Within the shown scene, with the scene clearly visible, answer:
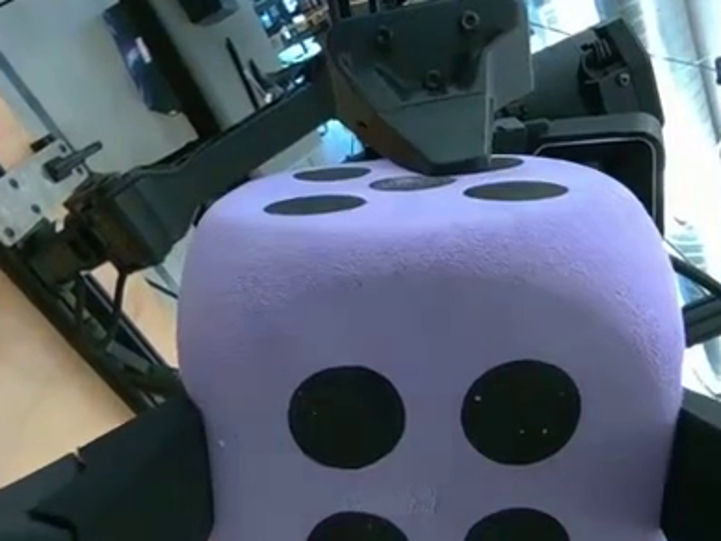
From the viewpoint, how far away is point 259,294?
7.9 cm

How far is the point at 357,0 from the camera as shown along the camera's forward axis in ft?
0.606

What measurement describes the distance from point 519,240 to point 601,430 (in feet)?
0.093

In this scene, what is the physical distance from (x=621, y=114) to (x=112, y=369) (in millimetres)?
525

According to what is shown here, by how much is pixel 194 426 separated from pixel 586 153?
195mm

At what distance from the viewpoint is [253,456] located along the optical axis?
84 millimetres

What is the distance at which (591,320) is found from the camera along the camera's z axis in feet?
0.252

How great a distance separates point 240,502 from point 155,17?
888mm

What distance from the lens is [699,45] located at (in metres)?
3.862

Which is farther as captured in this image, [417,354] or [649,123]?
[649,123]

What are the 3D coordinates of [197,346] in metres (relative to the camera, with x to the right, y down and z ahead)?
(-0.022, 0.011, 0.083)

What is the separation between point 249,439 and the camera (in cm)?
8.3

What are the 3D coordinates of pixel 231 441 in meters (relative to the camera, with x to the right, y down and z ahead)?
(-0.018, 0.024, 0.084)

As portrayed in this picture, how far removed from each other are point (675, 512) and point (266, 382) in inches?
2.50

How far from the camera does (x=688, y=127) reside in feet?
13.377

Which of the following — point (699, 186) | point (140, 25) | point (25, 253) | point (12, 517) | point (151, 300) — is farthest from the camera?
point (699, 186)

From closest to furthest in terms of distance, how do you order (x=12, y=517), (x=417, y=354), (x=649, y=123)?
1. (x=12, y=517)
2. (x=417, y=354)
3. (x=649, y=123)

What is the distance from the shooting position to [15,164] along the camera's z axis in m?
0.615

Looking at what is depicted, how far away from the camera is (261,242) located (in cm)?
8.2

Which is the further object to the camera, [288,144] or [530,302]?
[288,144]

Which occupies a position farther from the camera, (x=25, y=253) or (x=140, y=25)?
(x=140, y=25)

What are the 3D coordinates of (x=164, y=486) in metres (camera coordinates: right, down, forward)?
(-0.025, 0.028, 0.077)
